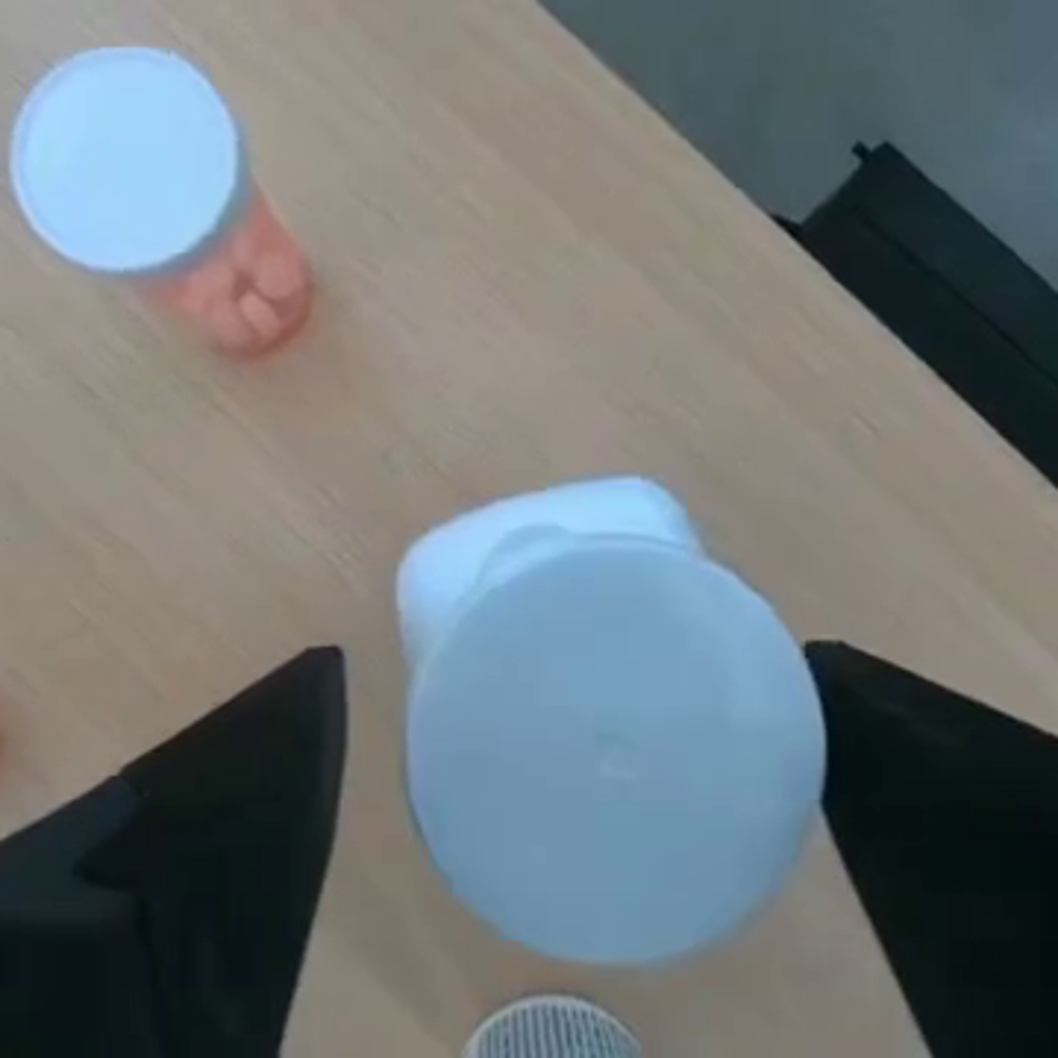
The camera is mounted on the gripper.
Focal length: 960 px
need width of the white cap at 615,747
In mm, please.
38 mm.
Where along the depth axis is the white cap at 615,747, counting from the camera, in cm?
8.6 cm.
